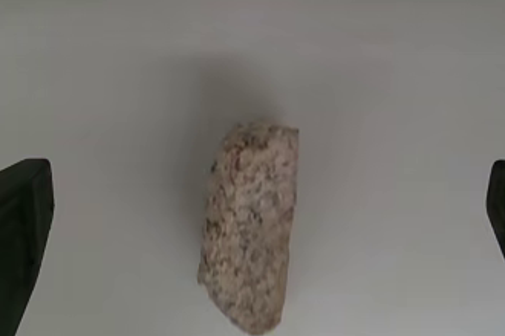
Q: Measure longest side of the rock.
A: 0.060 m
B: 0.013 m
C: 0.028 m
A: A: 0.060 m
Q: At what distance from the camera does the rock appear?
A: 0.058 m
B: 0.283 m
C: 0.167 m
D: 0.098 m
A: C: 0.167 m
